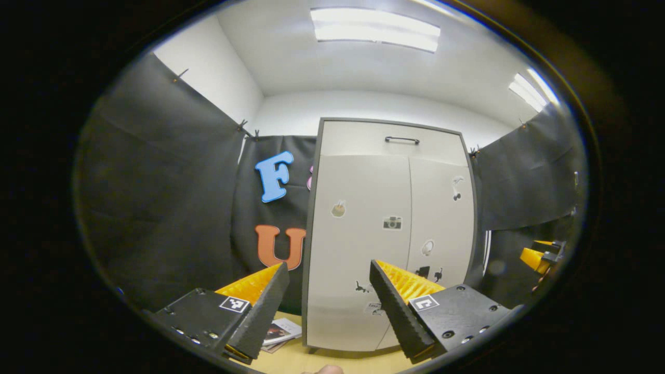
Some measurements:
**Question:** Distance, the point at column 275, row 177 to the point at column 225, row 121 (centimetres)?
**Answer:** 52.5 centimetres

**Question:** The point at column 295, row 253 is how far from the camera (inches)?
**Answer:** 31.7 inches

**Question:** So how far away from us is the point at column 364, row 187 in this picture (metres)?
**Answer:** 0.430 metres

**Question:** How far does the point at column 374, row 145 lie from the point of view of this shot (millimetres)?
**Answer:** 466 millimetres

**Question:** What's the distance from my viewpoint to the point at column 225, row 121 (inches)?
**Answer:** 30.2 inches

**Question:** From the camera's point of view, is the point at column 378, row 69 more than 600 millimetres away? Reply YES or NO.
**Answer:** YES

